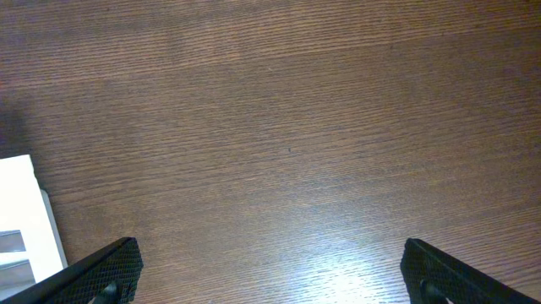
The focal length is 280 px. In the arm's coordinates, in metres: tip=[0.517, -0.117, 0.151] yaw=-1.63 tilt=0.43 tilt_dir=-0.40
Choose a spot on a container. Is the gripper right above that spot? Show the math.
Container: pixel (18, 203)
Going straight down, the gripper lands at: (243, 184)
Gap right in the image ≈ -0.150 m
Gap up in the image ≈ -0.002 m
Image right, in the arm's axes = (cos(yaw), sin(yaw)) = (cos(-1.63), sin(-1.63)) = (-0.059, -0.998)
Image up, in the arm's axes = (-sin(yaw), cos(yaw)) = (0.998, -0.059)
Move = gap right * image right + gap up * image up = -0.150 * (-0.059, -0.998) + (-0.002) * (0.998, -0.059) = (0.007, 0.150) m
Target = tip + move = (0.517, -0.117) + (0.007, 0.150) = (0.524, 0.033) m
Length of the move = sqrt(0.007^2 + 0.150^2) = 0.150 m
Lined up (within 0.02 m)? 0.150 >= 0.02, so no
